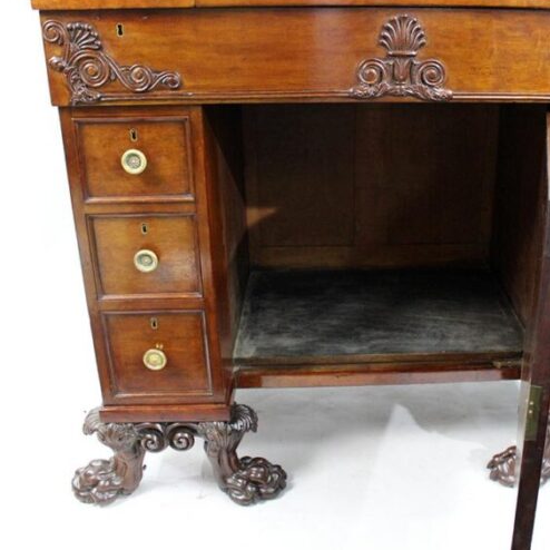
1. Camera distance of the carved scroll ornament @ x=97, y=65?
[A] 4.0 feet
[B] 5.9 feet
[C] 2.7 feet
[B]
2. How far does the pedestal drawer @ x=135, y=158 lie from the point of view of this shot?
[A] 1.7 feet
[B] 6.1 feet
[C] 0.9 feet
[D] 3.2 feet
[B]
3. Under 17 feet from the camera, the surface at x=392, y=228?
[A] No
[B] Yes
[B]
